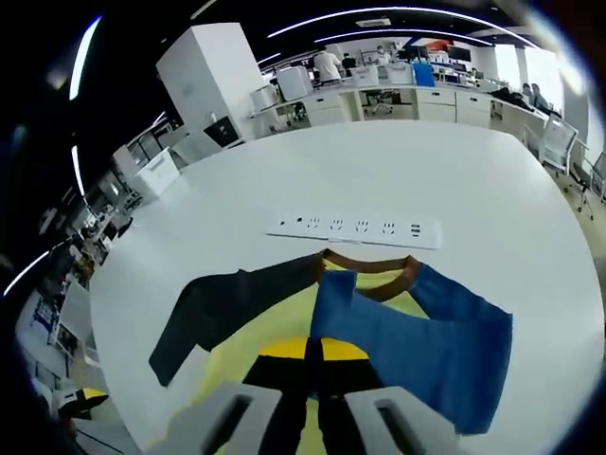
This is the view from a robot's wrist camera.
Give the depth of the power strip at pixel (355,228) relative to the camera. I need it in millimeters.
Roughly 309 mm.
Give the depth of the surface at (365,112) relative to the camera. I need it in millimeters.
Roughly 3177 mm.
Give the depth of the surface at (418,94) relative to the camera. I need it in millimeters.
Roughly 1238 mm.
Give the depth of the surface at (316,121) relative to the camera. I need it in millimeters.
Roughly 1831 mm.
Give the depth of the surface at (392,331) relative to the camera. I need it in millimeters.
Roughly 175 mm.
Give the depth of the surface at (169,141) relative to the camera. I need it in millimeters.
Roughly 4208 mm.
